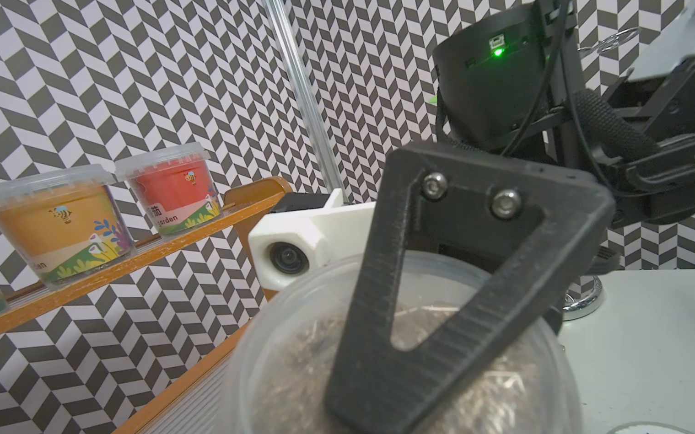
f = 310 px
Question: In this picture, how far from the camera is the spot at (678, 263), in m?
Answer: 0.455 meters.

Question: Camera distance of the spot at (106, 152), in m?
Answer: 0.481 meters.

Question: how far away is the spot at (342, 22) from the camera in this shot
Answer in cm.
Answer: 65.6 centimeters.

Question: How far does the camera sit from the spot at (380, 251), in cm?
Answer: 7.4 centimeters.

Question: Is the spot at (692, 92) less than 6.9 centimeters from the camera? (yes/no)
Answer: No.

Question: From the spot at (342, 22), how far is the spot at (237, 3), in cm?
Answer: 21.6 centimeters.

